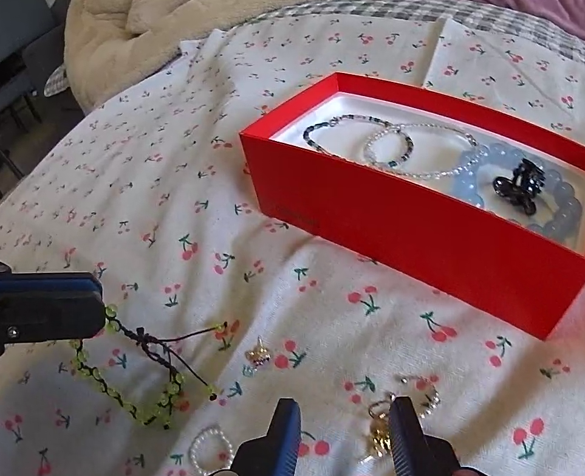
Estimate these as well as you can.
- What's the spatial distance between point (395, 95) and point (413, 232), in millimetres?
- Approximately 108 mm
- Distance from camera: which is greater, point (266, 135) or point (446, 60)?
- Point (446, 60)
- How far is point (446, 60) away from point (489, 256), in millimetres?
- Approximately 256 mm
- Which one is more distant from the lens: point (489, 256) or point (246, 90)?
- Point (246, 90)
